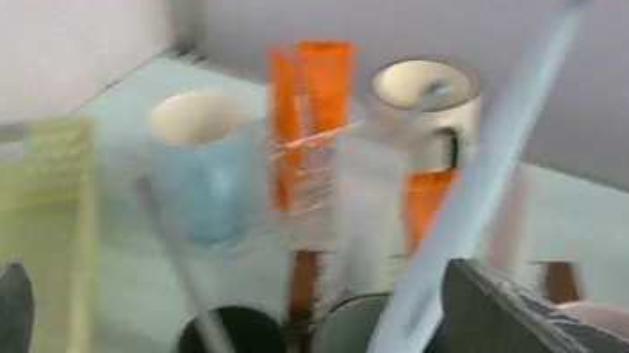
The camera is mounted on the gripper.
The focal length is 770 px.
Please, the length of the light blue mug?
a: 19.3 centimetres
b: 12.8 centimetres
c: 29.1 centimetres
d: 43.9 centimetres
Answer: b: 12.8 centimetres
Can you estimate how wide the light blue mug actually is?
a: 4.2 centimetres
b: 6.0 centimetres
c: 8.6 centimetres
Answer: c: 8.6 centimetres
